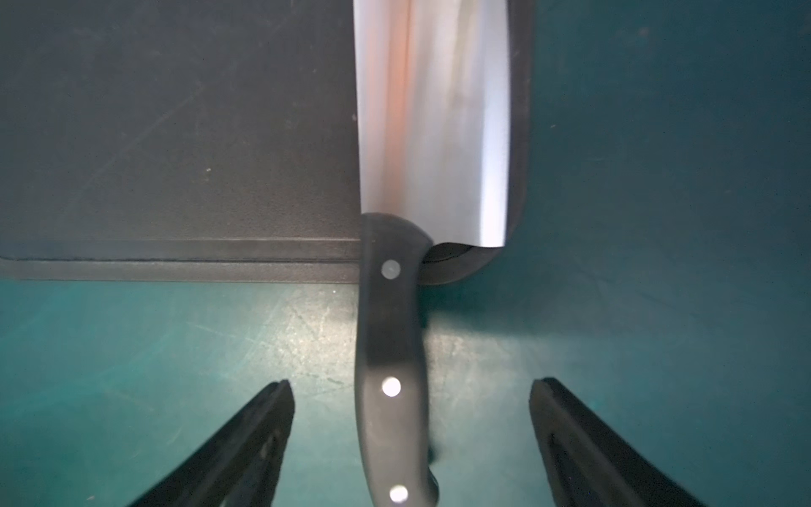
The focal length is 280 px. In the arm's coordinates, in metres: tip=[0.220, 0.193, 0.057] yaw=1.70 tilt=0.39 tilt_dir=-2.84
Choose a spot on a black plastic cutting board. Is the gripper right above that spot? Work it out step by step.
Black plastic cutting board: at (178, 127)
Spot straight below the gripper: (419, 378)
Gap right in the image ~ -0.119 m
Gap up in the image ~ 0.100 m
Image right, in the arm's axes = (cos(yaw), sin(yaw)) = (cos(1.70), sin(1.70)) = (-0.129, 0.992)
Image up, in the arm's axes = (-sin(yaw), cos(yaw)) = (-0.992, -0.129)
Move = gap right * image right + gap up * image up = -0.119 * (-0.129, 0.992) + 0.100 * (-0.992, -0.129) = (-0.084, -0.131) m
Goal = tip + move = (0.220, 0.193) + (-0.084, -0.131) = (0.136, 0.062) m
Length of the move = sqrt((-0.084)**2 + (-0.131)**2) = 0.156 m
Lined up (within 0.02 m)? 0.156 >= 0.02, so no
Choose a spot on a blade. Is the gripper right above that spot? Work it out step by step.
Blade: at (432, 50)
Spot straight below the gripper: (419, 378)
Gap right in the image ~ 0.003 m
Gap up in the image ~ 0.130 m
Image right, in the arm's axes = (cos(yaw), sin(yaw)) = (cos(1.70), sin(1.70)) = (-0.129, 0.992)
Image up, in the arm's axes = (-sin(yaw), cos(yaw)) = (-0.992, -0.129)
Move = gap right * image right + gap up * image up = 0.003 * (-0.129, 0.992) + 0.130 * (-0.992, -0.129) = (-0.129, -0.014) m
Goal = tip + move = (0.220, 0.193) + (-0.129, -0.014) = (0.091, 0.179) m
Length of the move = sqrt((-0.129)**2 + (-0.014)**2) = 0.130 m
Lined up (within 0.02 m)? 0.130 >= 0.02, so no
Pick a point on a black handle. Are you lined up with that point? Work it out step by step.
Black handle: at (390, 354)
Spot straight below the gripper: (419, 378)
Gap right in the image ~ -0.012 m
Gap up in the image ~ 0.009 m
Image right, in the arm's axes = (cos(yaw), sin(yaw)) = (cos(1.70), sin(1.70)) = (-0.129, 0.992)
Image up, in the arm's axes = (-sin(yaw), cos(yaw)) = (-0.992, -0.129)
Move = gap right * image right + gap up * image up = -0.012 * (-0.129, 0.992) + 0.009 * (-0.992, -0.129) = (-0.007, -0.013) m
Goal = tip + move = (0.220, 0.193) + (-0.007, -0.013) = (0.213, 0.180) m
Length of the move = sqrt((-0.007)**2 + (-0.013)**2) = 0.015 m
Lined up (within 0.02 m)? 0.015 < 0.02, so yes
